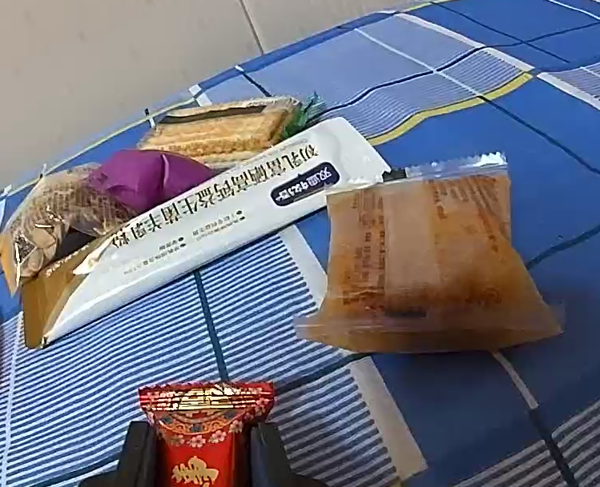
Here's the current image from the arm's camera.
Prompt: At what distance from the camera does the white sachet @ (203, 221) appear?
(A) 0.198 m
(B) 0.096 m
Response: (A)

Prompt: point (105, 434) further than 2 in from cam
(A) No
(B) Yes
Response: (B)

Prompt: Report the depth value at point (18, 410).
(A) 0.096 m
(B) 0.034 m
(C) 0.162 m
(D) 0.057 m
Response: (C)

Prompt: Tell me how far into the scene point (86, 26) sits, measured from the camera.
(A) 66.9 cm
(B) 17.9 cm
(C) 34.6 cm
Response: (C)

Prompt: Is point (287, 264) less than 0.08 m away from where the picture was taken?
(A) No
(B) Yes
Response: (A)

